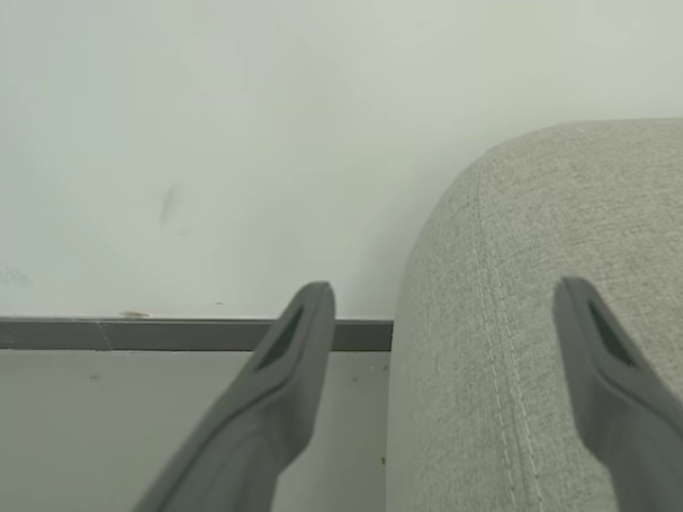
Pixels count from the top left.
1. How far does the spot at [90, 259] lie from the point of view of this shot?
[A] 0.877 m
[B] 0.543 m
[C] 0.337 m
[B] 0.543 m
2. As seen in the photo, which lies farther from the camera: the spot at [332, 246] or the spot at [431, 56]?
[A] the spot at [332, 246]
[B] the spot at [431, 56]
[A] the spot at [332, 246]
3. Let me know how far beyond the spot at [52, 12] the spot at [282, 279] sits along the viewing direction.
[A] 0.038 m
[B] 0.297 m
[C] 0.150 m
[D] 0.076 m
[C] 0.150 m
